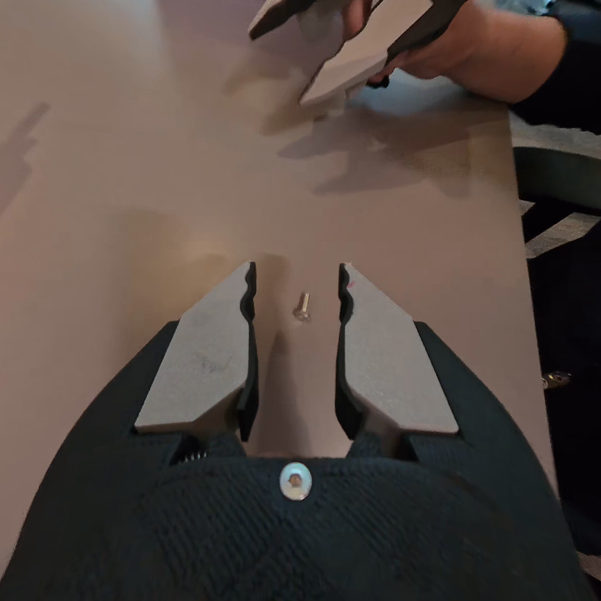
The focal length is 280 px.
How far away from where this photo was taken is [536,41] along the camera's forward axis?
25.6 cm

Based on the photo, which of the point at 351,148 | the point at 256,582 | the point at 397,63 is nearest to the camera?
the point at 256,582

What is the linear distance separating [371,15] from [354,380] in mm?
233

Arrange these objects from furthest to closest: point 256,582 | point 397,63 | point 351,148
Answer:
point 351,148
point 397,63
point 256,582

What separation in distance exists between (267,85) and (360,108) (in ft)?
0.338

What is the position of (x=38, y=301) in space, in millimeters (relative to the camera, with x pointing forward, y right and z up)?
(196, -187, 0)

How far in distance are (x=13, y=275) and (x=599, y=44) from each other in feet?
1.827

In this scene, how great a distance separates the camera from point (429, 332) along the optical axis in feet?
0.294

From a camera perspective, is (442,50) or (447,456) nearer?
(447,456)

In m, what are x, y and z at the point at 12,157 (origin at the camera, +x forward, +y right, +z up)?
(0.226, -0.242, 0.121)

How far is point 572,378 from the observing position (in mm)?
252

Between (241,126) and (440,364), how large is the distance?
28.1cm

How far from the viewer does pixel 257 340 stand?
0.674 ft

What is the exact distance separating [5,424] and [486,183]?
43.3cm

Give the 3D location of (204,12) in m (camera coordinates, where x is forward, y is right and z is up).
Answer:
(0.306, -0.111, 0.337)

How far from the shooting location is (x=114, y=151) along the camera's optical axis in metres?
0.239

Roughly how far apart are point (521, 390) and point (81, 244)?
0.359 meters

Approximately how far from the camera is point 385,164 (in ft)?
0.885

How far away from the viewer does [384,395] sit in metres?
0.071

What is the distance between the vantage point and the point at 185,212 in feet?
0.754

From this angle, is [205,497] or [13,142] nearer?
[205,497]

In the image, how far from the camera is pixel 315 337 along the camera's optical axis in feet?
0.693

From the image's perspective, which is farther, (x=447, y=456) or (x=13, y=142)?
(x=13, y=142)
